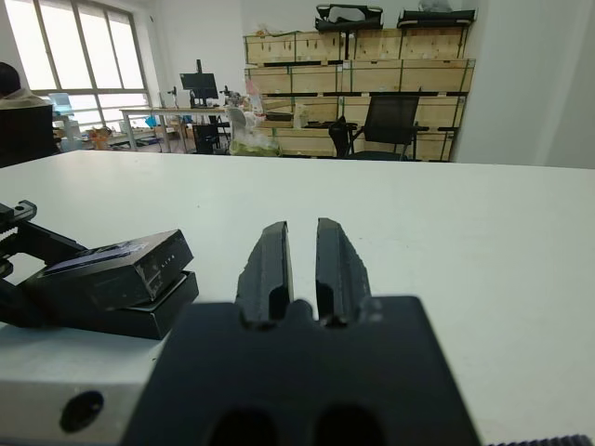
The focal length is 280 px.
Question: How far is the spot at 228,77 from where the picture was taken?
Answer: 3.485 meters

Question: How far is the spot at 359,115 from where the picture was taken?
Answer: 2.394 meters

Question: How far is the box located at 140,311 from where the picture was taken?
Answer: 0.170 meters

Question: How far is the lid located at 116,265 from where the picture was taken?
Answer: 0.164 meters

Question: How far is the spot at 56,377 from where the picture was taken?
Answer: 0.151 meters

Question: How far is the spot at 186,193 from where the picture was taken?
Answer: 0.450 meters

